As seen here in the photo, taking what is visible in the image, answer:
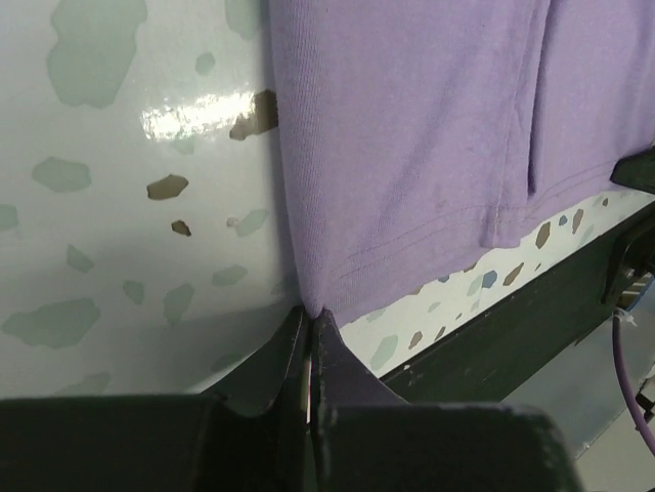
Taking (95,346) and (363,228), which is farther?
(363,228)

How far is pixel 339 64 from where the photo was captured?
0.354 ft

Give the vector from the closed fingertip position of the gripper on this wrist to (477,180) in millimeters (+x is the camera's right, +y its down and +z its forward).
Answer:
(69, -53, 20)

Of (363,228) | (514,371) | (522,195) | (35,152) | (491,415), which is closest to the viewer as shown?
(491,415)

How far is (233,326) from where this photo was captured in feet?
0.443

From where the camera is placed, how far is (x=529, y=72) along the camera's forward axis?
15.8cm

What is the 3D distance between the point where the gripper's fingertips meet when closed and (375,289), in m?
0.029

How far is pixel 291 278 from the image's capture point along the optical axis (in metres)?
0.141

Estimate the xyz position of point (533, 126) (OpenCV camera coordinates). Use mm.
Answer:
(89, -55, 177)

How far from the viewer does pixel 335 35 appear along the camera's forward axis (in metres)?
0.104

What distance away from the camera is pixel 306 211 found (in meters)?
0.122

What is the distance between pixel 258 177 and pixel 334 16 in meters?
0.047

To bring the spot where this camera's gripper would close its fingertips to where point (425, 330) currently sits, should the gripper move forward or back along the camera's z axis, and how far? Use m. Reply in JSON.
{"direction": "forward", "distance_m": 0.063}

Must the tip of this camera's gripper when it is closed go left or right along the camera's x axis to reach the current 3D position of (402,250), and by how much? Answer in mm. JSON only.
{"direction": "right", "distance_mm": 36}

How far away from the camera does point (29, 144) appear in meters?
0.082

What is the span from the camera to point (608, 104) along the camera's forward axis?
0.674ft

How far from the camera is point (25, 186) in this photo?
0.279ft

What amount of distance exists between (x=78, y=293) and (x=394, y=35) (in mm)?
112

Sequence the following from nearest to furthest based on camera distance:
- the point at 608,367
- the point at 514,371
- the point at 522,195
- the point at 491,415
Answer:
the point at 491,415 → the point at 522,195 → the point at 514,371 → the point at 608,367

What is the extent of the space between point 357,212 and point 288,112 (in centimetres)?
4.2

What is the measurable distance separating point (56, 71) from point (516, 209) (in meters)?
0.183

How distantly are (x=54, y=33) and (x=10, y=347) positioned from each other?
7.4 cm

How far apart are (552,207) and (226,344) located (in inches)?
7.28

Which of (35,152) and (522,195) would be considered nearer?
(35,152)

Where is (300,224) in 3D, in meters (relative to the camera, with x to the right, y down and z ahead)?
(-0.010, -0.008, 0.124)

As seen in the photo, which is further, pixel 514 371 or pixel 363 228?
pixel 514 371

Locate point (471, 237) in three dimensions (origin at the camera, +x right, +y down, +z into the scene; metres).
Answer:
(0.063, -0.006, 0.184)
